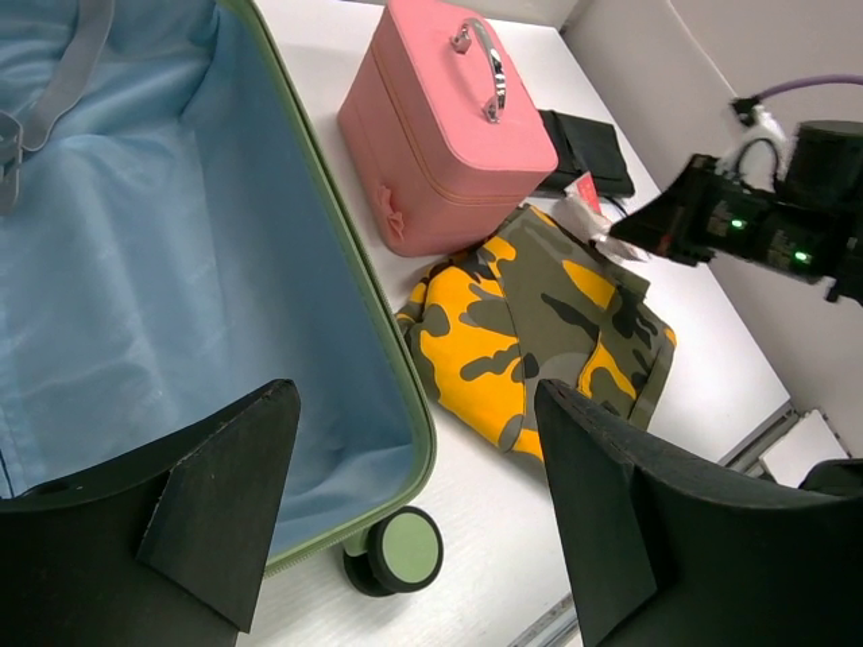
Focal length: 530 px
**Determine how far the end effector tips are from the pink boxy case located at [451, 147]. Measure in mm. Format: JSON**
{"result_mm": 303}

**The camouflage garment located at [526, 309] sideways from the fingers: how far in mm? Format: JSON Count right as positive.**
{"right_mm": 97}

